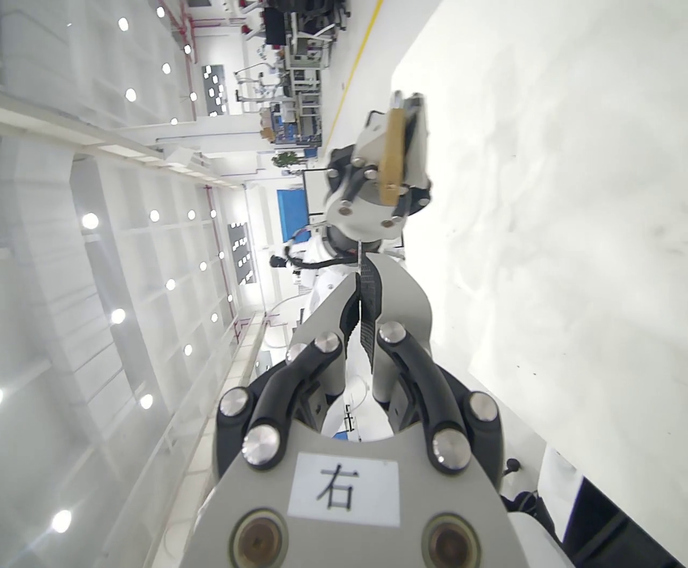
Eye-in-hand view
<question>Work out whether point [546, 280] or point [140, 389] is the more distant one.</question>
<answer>point [140, 389]</answer>
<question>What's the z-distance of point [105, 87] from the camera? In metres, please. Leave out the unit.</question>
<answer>3.31</answer>
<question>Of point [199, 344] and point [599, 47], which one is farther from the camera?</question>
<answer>point [199, 344]</answer>
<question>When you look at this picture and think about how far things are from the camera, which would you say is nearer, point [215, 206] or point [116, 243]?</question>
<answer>point [116, 243]</answer>
